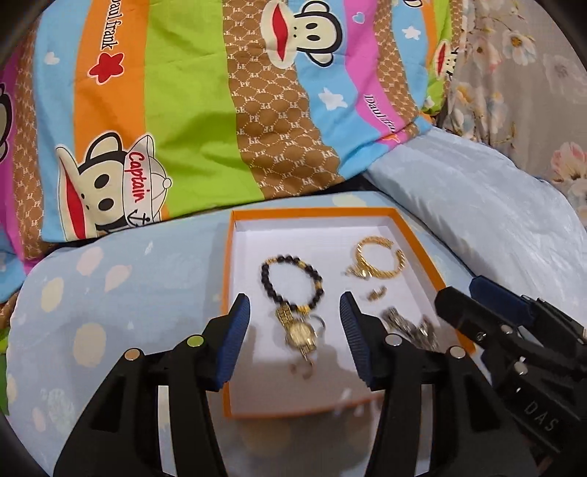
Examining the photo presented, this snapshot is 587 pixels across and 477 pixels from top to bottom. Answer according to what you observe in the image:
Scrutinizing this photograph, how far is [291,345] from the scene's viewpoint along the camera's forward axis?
169mm

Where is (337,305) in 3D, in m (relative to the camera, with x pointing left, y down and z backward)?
(-0.041, 0.062, -0.200)

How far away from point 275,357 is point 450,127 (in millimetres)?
1152

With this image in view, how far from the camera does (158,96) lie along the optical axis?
256mm

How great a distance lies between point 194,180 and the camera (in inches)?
12.80

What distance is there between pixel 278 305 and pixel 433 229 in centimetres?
24.2

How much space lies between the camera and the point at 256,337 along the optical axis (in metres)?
0.172

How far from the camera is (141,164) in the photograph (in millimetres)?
280

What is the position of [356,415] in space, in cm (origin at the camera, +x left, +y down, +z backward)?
(-4.7, 13.2, -12.6)

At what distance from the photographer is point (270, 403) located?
13.2 centimetres

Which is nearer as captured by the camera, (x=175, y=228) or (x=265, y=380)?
(x=265, y=380)

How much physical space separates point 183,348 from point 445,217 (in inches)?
13.05

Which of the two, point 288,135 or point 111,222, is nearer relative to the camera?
point 111,222

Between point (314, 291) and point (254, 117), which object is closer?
point (314, 291)

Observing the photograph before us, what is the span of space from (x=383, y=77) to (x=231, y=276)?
0.605m

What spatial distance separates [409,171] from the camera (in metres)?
0.346

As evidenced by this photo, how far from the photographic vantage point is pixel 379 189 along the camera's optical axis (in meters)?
0.366

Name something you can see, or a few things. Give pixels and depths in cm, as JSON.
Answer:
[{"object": "gold watch", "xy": [300, 332], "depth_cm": 16.9}, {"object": "orange box", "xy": [225, 293], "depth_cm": 17.4}]
